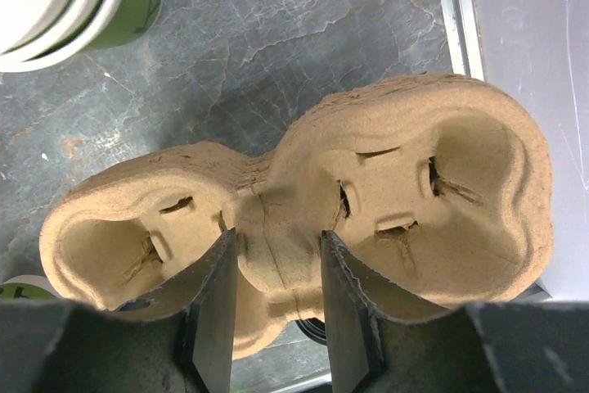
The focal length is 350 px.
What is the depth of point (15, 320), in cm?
3.3
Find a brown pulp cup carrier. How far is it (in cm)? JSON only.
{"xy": [407, 167], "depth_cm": 16.6}
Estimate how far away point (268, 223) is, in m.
0.14
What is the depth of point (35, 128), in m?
0.23
